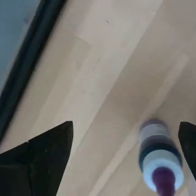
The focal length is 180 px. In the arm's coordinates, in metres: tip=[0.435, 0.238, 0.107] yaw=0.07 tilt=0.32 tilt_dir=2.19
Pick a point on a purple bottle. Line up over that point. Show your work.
Purple bottle: at (158, 158)
Spot straight below the gripper: (130, 108)
Offset right in the picture ≈ 0.023 m
Offset up in the picture ≈ -0.025 m
Picture right, in the arm's axes = (cos(yaw), sin(yaw)) = (cos(0.07), sin(0.07)) = (0.998, 0.070)
Picture up, in the arm's axes = (-sin(yaw), cos(yaw)) = (-0.070, 0.998)
Move = offset right × picture right + offset up × picture up = 0.023 × (0.998, 0.070) + (-0.025) × (-0.070, 0.998) = (0.025, -0.023) m
Target = tip + move = (0.435, 0.238) + (0.025, -0.023) = (0.460, 0.215) m
Length of the move = √(0.025² + (-0.023)²) = 0.034 m
Lined up already (within 0.02 m)? 0.034 ≥ 0.02, so no
